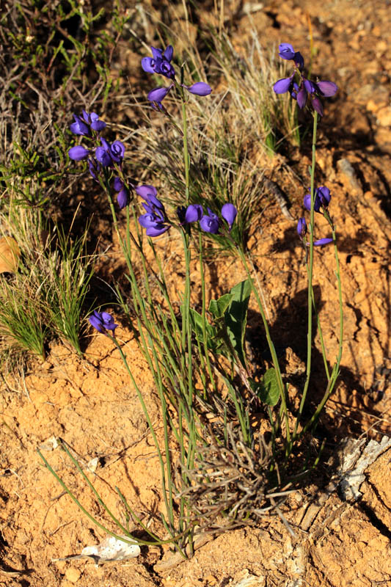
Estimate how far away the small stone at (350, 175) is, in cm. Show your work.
Endpoints: (338, 160), (361, 191)
True size ~ 3.9 cm
Size in the image = sqrt((361 - 338)**2 + (191 - 160)**2) = 39 px
Focal length ~ 1540 px
Depth = focal length * true size / size in the image = 1540 * 3.9 / 39 = 154.0 cm
